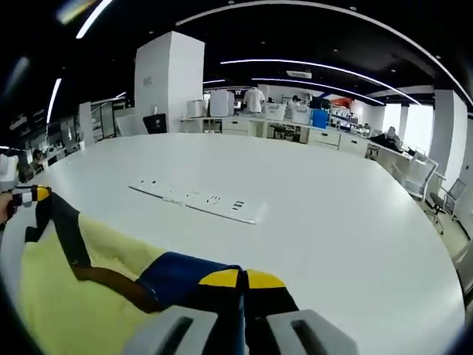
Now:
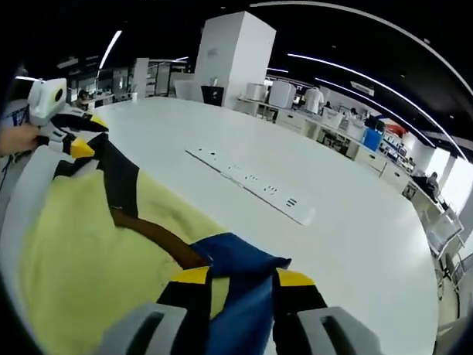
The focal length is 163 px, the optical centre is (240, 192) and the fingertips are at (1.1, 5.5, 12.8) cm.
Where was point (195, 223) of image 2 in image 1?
[134, 256]
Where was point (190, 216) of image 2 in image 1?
[129, 251]
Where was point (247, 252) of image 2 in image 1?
[186, 272]
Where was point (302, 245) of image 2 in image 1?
[258, 245]
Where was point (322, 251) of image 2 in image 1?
[284, 244]
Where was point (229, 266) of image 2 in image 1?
[172, 293]
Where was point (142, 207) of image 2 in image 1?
[92, 255]
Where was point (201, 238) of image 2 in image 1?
[143, 270]
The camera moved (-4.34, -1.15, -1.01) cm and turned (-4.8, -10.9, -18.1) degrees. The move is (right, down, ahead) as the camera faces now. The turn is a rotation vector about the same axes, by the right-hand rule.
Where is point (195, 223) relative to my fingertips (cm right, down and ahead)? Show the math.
Match in image 1: (134, 256)
Lens distortion: too large to triangulate
Depth by eye ~ 18.0 cm
Right of the camera ~ -5.2 cm
Down from the camera ~ 3.5 cm
From the fingertips = (right, down, depth) - fingertips = (-5.2, 3.5, 18.0) - (1.1, 5.5, 12.8) = (-6.3, -2.0, 5.2) cm
If I closed now, would that point be between the fingertips? no
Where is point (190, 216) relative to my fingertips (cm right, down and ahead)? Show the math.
Match in image 1: (129, 251)
Lens distortion: too large to triangulate
Depth by eye ~ 18.5 cm
Right of the camera ~ -5.9 cm
Down from the camera ~ 2.8 cm
From the fingertips = (right, down, depth) - fingertips = (-5.9, 2.8, 18.5) - (1.1, 5.5, 12.8) = (-7.0, -2.7, 5.7) cm
If I closed now, would that point be between the fingertips? no
